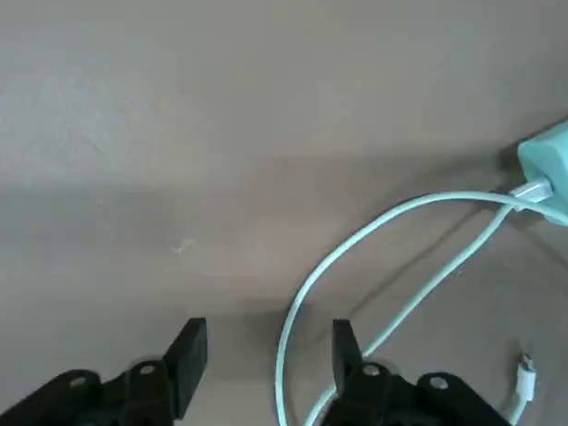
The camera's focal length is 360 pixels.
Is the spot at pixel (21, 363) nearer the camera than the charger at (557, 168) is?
no
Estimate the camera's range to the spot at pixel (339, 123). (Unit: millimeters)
168 mm
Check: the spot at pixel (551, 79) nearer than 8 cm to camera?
no
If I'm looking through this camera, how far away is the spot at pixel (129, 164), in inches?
6.7 in
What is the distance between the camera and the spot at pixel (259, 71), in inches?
6.4 in
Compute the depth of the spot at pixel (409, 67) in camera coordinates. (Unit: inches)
6.5 in
